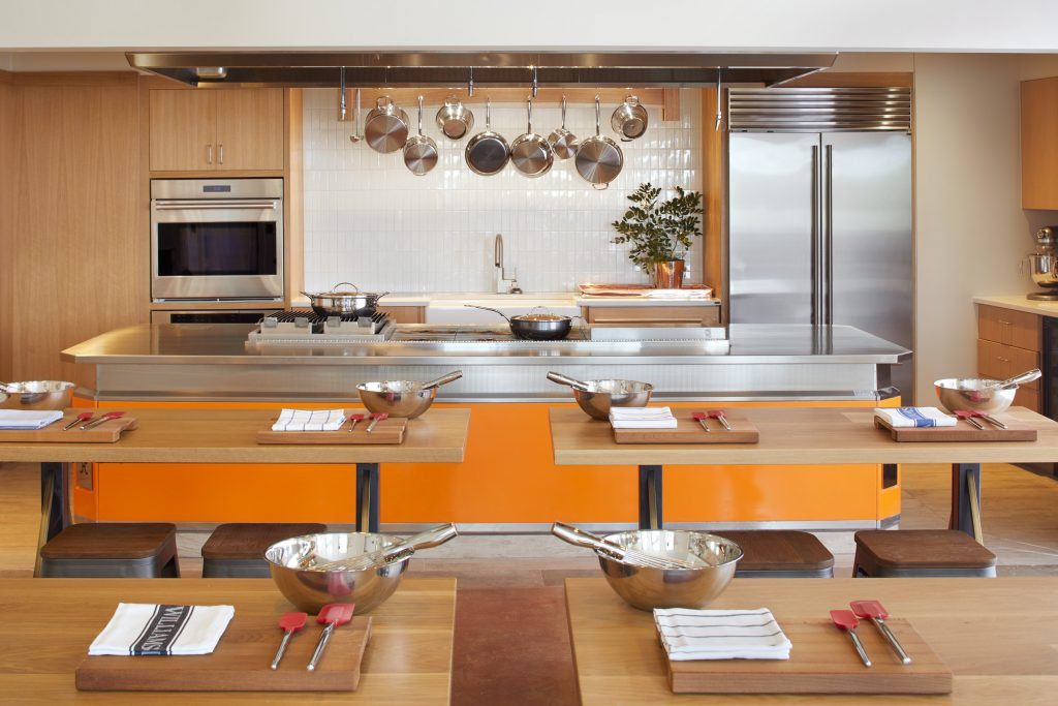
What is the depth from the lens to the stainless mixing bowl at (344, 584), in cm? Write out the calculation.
Opposite edges: (265, 558), (411, 555)
Real span across the view: about 22.2 cm
Span in the image = sqrt((411 - 265)^2 + (558 - 555)^2) = 146 px
Focal length: about 1140 px
Depth = focal length * real span / span in the image = 1140 * 22.2 / 146 = 173.3 cm
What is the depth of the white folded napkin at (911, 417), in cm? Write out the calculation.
Opposite edges: (875, 416), (954, 416)
Real span across the view: about 22.2 cm
Span in the image = 954 - 875 = 79 px
Depth = focal length * real span / span in the image = 1140 * 22.2 / 79 = 320.4 cm
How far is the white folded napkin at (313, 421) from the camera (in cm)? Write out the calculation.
Opposite edges: (276, 419), (346, 419)
Real span across the view: about 19.9 cm
Span in the image = 346 - 276 = 70 px
Depth = focal length * real span / span in the image = 1140 * 19.9 / 70 = 324.1 cm
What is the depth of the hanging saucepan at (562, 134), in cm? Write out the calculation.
Opposite edges: (561, 100), (575, 153)
Real span across the view: about 25.9 cm
Span in the image = sqrt((575 - 561)^2 + (153 - 100)^2) = 55 px
Depth = focal length * real span / span in the image = 1140 * 25.9 / 55 = 536.8 cm
